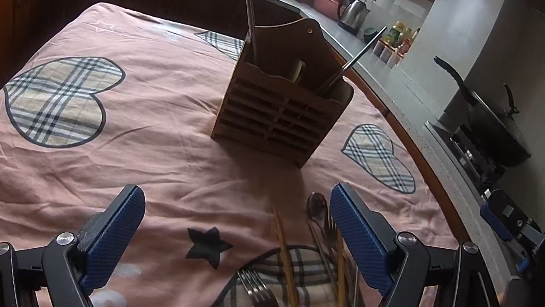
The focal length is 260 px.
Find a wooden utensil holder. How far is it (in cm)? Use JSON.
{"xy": [278, 117], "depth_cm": 32.0}
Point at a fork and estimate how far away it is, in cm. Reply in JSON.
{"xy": [264, 301], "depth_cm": 18.1}
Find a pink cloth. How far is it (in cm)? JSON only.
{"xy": [179, 170], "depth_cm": 28.0}
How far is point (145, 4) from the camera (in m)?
1.270
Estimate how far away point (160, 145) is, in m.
0.297
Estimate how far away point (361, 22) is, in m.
1.428
